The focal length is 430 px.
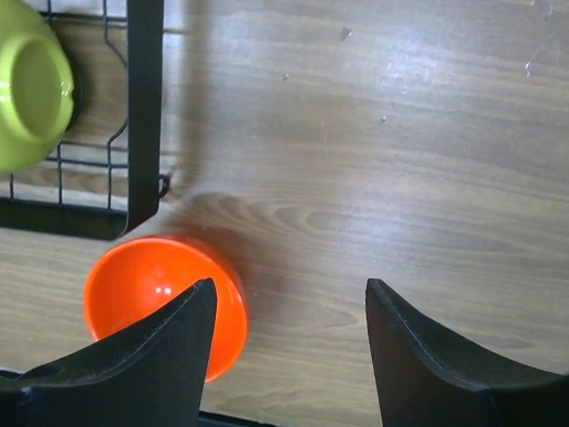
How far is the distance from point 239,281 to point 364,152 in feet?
0.399

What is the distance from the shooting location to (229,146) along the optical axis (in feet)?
1.009

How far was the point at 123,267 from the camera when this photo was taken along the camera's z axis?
297 millimetres

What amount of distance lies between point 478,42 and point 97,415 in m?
0.287

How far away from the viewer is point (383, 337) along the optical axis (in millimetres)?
112

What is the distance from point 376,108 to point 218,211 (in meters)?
0.134

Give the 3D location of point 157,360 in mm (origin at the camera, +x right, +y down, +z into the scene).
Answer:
(-27, 31, 91)

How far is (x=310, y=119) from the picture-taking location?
0.295 metres

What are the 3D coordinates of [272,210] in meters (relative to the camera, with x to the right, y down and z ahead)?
(-0.008, -0.002, 0.316)

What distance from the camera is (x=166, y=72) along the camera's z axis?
30.0cm

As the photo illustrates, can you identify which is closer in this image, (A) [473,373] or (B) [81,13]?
(A) [473,373]

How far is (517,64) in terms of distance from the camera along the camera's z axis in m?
0.268

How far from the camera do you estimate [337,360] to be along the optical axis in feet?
1.123

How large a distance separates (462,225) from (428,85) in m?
0.099

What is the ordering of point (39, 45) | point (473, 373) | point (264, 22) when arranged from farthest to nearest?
point (264, 22) > point (39, 45) > point (473, 373)

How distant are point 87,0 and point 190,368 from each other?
0.275 m

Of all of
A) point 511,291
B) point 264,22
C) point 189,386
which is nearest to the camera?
point 189,386

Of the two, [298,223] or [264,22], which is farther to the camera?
[298,223]

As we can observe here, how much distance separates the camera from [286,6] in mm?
278

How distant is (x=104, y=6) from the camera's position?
29.1cm

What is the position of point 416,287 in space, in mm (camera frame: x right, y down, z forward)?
(99, 56, 317)

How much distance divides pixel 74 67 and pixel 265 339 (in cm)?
24.3
